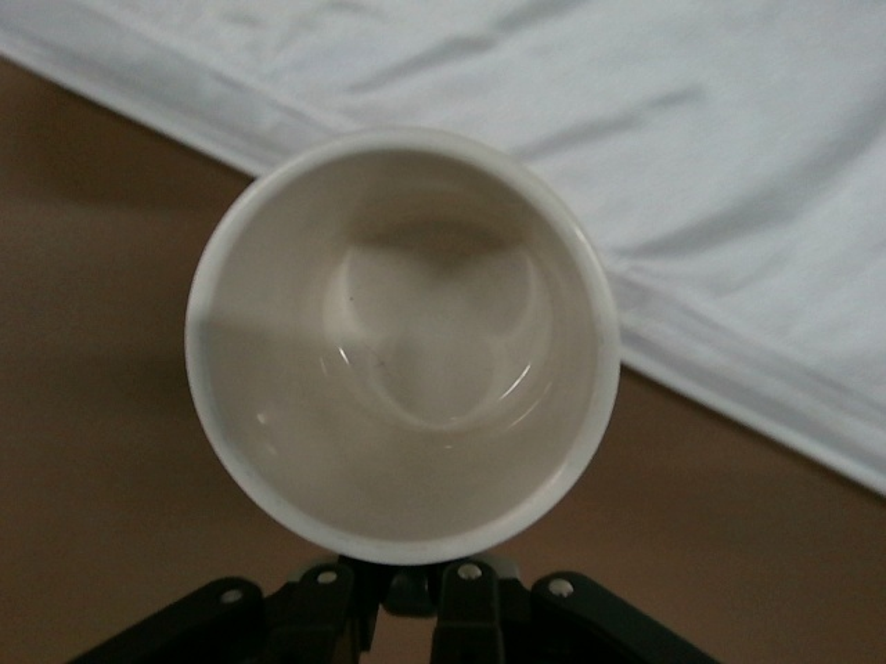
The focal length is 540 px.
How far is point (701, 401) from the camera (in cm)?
29.8
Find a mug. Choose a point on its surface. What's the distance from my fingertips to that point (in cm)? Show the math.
Where the fingertips would meet: pixel (411, 529), depth ≈ 16.4 cm
Mug: pixel (402, 346), depth ≈ 20.0 cm
Forward = object depth - fingertip depth = 20.0 - 16.4 = 3.6 cm
Right of the fingertips ≈ -0.6 cm
Down from the fingertips ≈ -5.5 cm
Straight-line distance = sqrt(forward^2 + right^2 + down^2) = sqrt(3.6^2 + (-0.6)^2 + (-5.5)^2) = 6.6 cm
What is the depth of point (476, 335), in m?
0.199
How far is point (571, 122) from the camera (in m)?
0.281
